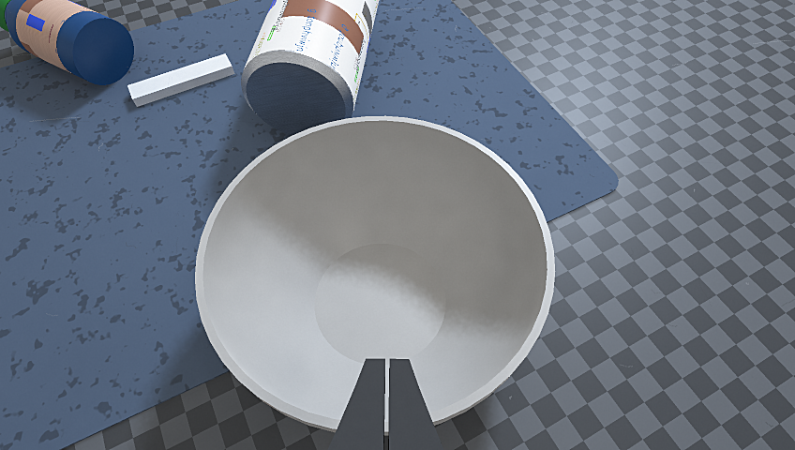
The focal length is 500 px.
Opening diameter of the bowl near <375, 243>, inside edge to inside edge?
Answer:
141 mm.
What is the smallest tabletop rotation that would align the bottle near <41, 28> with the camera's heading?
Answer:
60 deg.
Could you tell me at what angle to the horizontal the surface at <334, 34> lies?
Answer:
37 deg.
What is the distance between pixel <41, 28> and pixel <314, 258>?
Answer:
239 mm.
